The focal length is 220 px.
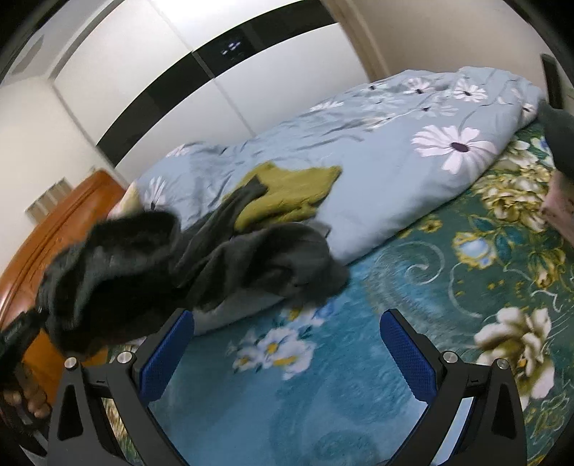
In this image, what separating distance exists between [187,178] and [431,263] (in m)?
0.867

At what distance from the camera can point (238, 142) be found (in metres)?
1.471

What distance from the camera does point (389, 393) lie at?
20.6 centimetres

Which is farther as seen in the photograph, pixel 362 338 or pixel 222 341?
pixel 222 341

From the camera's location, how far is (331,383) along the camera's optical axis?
10.17 inches

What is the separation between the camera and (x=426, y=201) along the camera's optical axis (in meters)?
0.344

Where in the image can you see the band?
(233, 48)

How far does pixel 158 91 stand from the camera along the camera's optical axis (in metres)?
1.112

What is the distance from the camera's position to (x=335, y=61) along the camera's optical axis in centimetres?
122.9

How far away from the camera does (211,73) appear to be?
1147mm

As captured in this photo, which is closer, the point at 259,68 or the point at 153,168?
the point at 153,168

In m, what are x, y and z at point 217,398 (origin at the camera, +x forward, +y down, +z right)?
(0.319, 0.313, -0.133)

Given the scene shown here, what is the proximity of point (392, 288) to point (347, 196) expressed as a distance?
217mm

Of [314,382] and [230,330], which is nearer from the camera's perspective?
[314,382]

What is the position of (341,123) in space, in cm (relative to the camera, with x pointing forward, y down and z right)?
(76.4, -42.7, 21.0)

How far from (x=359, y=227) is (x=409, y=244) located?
0.314 ft

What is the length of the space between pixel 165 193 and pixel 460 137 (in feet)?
3.267

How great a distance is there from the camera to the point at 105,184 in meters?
1.061
